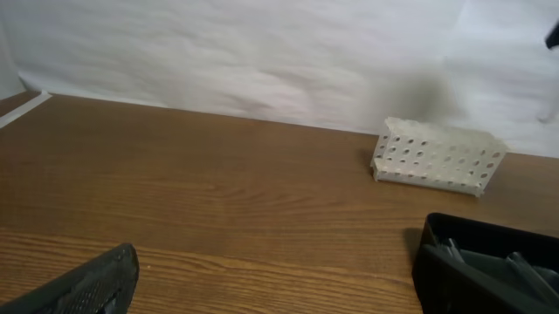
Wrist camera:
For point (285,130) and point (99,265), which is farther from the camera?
point (285,130)
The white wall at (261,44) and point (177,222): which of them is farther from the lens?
the white wall at (261,44)
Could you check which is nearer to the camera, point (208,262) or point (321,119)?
point (208,262)
